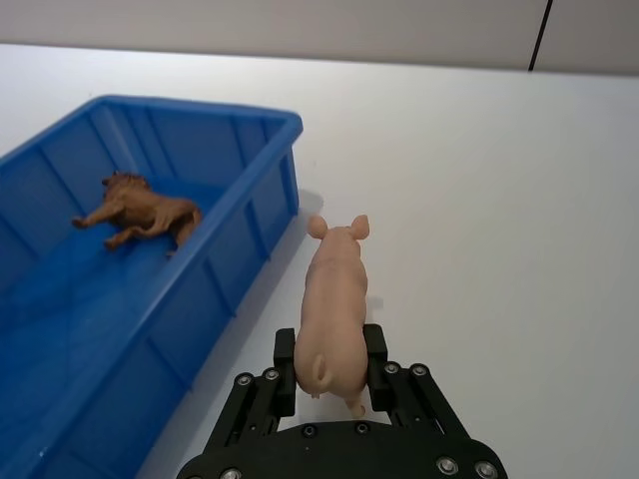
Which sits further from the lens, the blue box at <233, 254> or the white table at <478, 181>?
The white table.
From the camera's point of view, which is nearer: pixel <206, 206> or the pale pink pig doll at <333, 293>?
The pale pink pig doll at <333, 293>.
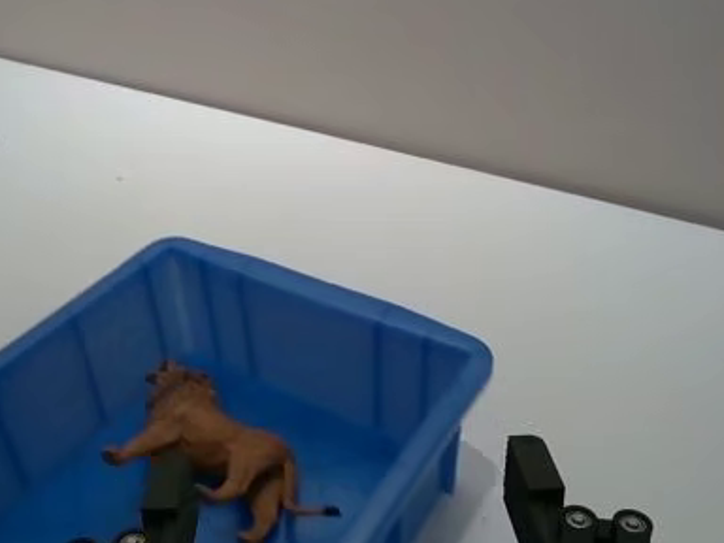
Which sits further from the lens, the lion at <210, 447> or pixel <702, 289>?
Pixel <702, 289>.
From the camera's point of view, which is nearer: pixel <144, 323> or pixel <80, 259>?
Pixel <144, 323>.
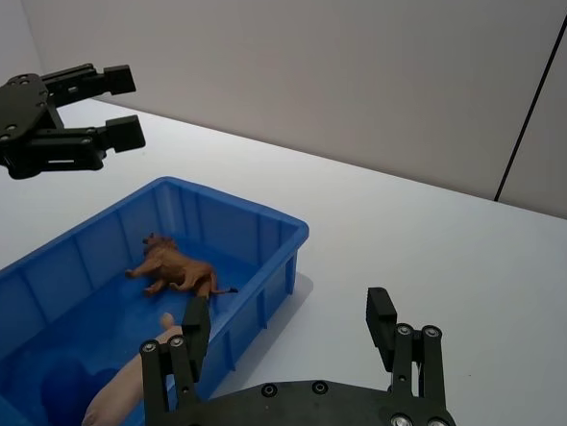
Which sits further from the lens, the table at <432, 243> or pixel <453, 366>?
The table at <432, 243>.
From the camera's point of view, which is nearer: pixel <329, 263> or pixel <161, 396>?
Pixel <161, 396>.
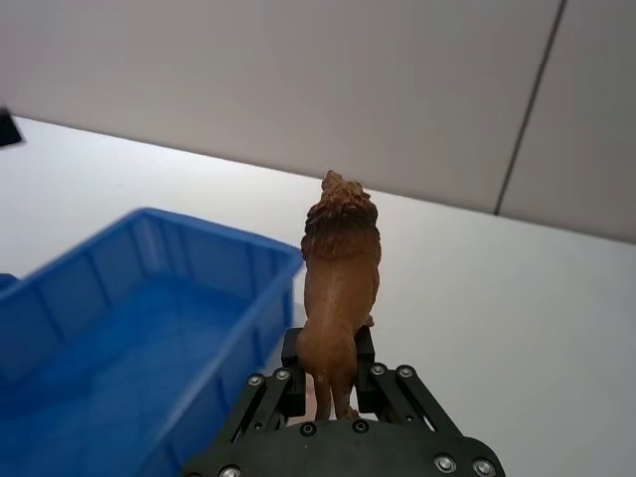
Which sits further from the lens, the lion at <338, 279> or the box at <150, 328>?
The box.
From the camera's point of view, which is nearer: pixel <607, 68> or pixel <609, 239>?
Pixel <607, 68>.
